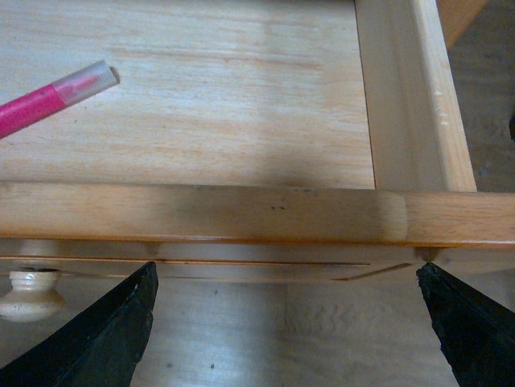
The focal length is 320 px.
If you push the round knob sideways from its left side, as seen from the camera, does it move toward the gripper or away from the gripper?
toward the gripper

In the camera view, which side of the round knob, left or right, faces toward the gripper?
right

